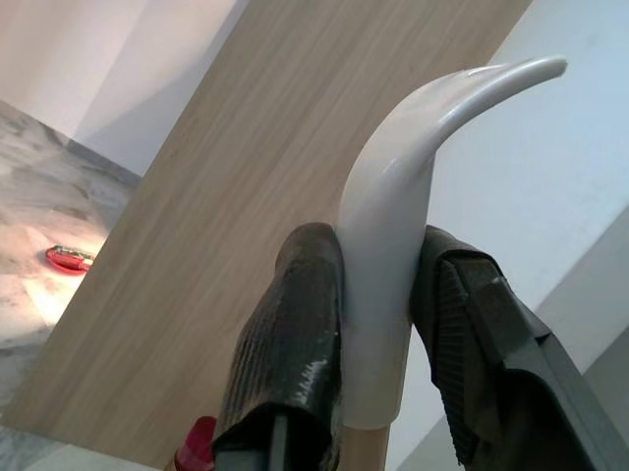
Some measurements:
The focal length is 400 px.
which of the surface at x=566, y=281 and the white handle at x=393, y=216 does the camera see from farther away The surface at x=566, y=281
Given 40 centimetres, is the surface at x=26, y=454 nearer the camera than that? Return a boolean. False
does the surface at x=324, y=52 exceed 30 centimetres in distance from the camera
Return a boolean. True
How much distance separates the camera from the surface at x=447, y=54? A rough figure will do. 80 centimetres
